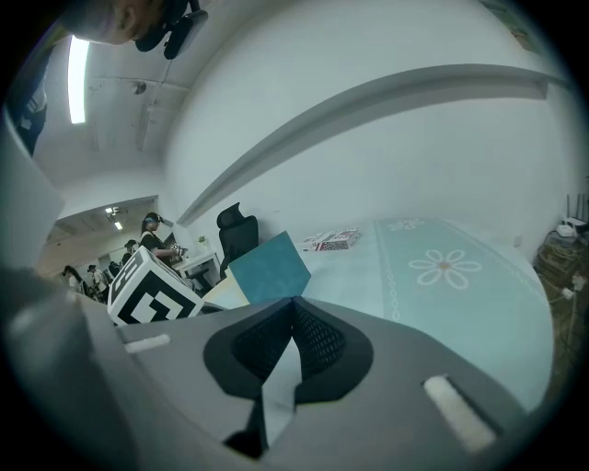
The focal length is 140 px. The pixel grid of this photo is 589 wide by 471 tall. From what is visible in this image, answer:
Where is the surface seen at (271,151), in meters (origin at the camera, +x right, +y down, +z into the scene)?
(-0.182, -0.643, 1.005)

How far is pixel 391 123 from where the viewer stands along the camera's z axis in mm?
588

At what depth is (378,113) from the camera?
0.601m

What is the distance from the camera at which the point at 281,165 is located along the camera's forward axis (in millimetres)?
1008

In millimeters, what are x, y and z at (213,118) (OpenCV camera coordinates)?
(-812, -1133, 1029)

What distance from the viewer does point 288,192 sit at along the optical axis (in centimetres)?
104.6

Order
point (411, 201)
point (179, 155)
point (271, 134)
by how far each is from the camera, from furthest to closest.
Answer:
1. point (179, 155)
2. point (271, 134)
3. point (411, 201)

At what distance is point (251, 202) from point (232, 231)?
0.319 metres

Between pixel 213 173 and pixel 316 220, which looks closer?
pixel 316 220

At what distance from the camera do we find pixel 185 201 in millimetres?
1704

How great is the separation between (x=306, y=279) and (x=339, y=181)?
70.5 cm

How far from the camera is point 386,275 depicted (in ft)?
0.895

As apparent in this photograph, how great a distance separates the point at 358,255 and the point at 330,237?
0.196 m

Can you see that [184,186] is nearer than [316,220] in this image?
No

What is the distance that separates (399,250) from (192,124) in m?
2.252

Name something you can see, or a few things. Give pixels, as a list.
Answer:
- blue cover (271, 267)

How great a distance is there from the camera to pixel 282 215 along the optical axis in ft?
3.704

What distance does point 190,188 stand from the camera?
153.2 centimetres
